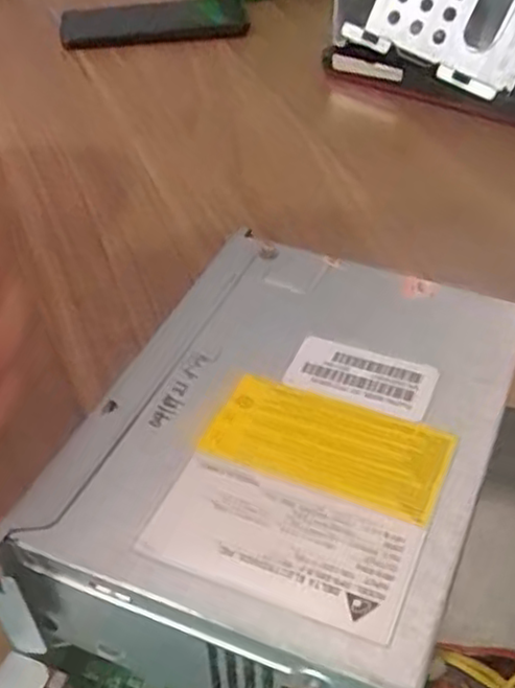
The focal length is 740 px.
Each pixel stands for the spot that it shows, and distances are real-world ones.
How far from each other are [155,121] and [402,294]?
0.34 m

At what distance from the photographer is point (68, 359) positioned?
1.179ft

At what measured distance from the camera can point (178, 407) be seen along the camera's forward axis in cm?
21.7

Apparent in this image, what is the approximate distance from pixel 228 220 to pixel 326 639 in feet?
1.08

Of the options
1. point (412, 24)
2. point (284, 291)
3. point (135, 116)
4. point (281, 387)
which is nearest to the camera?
point (281, 387)

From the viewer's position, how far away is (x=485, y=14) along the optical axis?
63.4 centimetres

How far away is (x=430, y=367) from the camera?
0.23 meters

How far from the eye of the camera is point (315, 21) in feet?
2.25

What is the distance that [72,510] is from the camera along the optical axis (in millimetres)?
188

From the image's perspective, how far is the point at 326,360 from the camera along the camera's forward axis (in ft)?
0.77

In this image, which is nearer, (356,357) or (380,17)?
(356,357)

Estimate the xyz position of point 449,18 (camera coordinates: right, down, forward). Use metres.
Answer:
(0.151, -0.252, 0.613)

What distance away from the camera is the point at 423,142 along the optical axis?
1.798ft

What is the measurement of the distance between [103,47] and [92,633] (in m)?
0.57

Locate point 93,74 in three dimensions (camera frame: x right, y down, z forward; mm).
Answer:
(-129, -209, 617)

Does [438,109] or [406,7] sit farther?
[406,7]

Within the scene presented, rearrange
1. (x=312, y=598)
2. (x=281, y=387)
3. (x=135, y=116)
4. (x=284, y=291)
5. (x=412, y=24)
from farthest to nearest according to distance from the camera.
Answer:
(x=412, y=24) > (x=135, y=116) > (x=284, y=291) > (x=281, y=387) > (x=312, y=598)

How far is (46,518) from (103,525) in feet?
0.05

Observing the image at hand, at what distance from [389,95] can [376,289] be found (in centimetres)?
37.7

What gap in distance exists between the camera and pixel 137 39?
2.242 feet

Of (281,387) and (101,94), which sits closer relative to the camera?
(281,387)

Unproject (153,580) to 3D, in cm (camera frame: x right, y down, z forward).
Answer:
(-2.5, 5.7, 17.2)

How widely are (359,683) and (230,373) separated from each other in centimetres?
10.2
